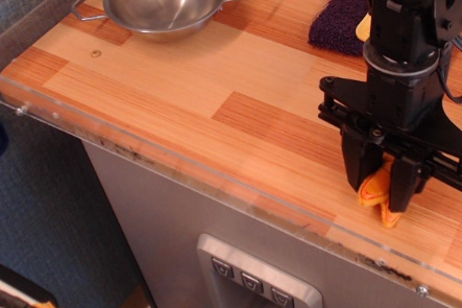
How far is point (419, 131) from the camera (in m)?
0.353
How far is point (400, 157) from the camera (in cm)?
37.3
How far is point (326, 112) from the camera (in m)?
0.394
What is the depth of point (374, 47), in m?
0.332
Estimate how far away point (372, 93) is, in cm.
35.0
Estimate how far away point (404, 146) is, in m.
0.368
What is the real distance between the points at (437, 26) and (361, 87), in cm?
8.9
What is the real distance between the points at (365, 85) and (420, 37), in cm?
7.9
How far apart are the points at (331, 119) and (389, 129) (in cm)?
5.2
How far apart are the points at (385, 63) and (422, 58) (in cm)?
1.9
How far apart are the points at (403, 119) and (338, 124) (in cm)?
5.9
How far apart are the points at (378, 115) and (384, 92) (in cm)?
1.9
